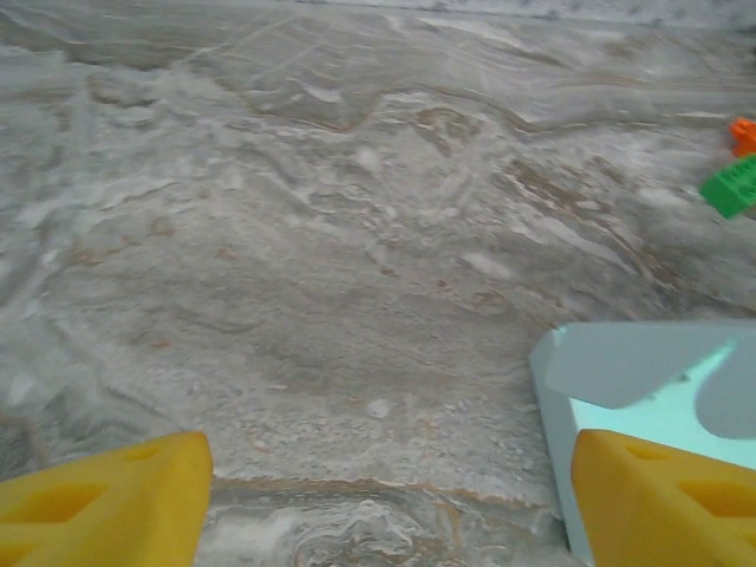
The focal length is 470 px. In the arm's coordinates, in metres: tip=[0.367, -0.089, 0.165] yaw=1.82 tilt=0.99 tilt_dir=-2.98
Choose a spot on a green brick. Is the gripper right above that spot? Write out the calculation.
Green brick: pixel (728, 189)
Going straight down, the gripper lands at: (349, 515)
Error right in the image ~ 0.260 m
Error up in the image ~ 0.210 m
Image right, in the arm's axes = (cos(yaw), sin(yaw)) = (cos(1.82), sin(1.82)) = (-0.247, 0.969)
Image up, in the arm's axes = (-sin(yaw), cos(yaw)) = (-0.969, -0.247)
Move = error right * image right + error up * image up = 0.260 * (-0.247, 0.969) + 0.210 * (-0.969, -0.247) = (-0.268, 0.200) m
New position = tip + move = (0.367, -0.089) + (-0.268, 0.200) = (0.099, 0.111) m
Length of the move = sqrt((-0.268)**2 + 0.200**2) = 0.334 m
Lined up (within 0.02 m)? 0.334 >= 0.02, so no
